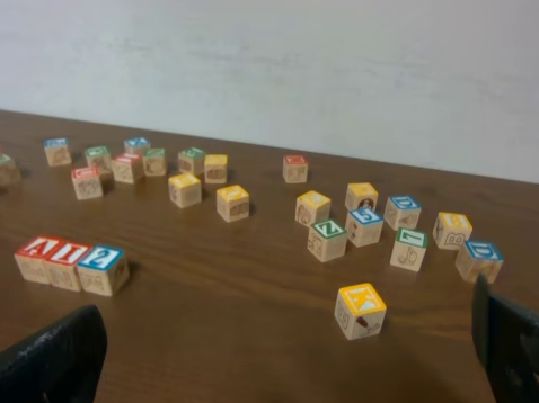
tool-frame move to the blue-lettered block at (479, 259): 191mm right, 127mm down and 227mm forward
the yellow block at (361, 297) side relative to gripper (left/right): right
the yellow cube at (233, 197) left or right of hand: left
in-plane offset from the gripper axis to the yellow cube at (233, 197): 57mm left and 101mm down
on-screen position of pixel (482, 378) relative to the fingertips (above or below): below
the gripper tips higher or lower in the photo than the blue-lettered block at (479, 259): lower
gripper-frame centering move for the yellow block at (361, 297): 64mm right and 125mm down
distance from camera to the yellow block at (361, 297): 299mm
